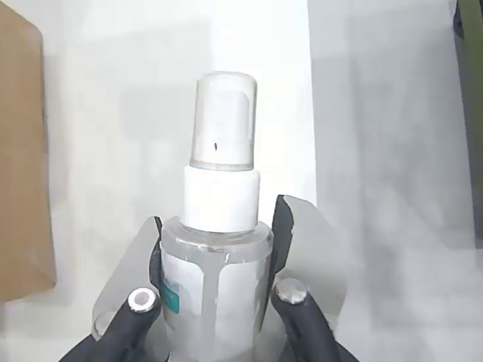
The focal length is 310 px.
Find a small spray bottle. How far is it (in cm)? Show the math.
Position in the image: (215, 249)
Edge pixels: (161, 249), (271, 250)
Span in pixels = √((271 − 161)² + (250 − 249)²) = 110 px
Actual span ≈ 3.5 cm
Depth = focal length × actual span / span in pixels = 310 × 3.5 / 110 = 9.9 cm
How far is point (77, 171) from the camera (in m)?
0.270
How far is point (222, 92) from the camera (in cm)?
9.2
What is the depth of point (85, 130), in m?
0.266
